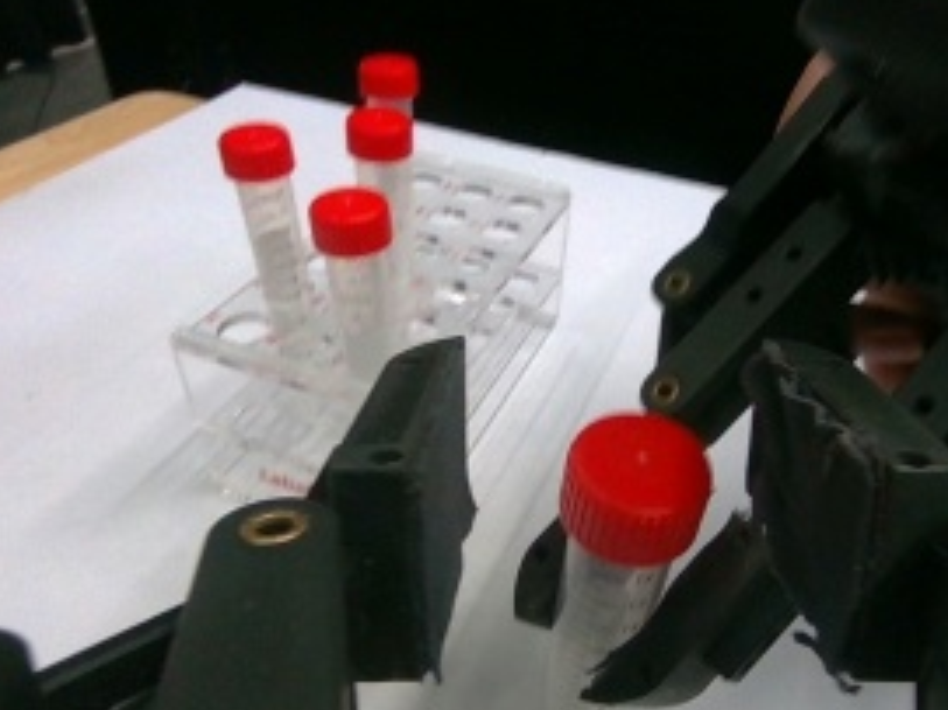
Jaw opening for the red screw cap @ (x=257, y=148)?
In reality, the red screw cap @ (x=257, y=148) is 20 mm wide.
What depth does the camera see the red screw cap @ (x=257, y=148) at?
In this image, the depth of the red screw cap @ (x=257, y=148) is roughly 222 mm.
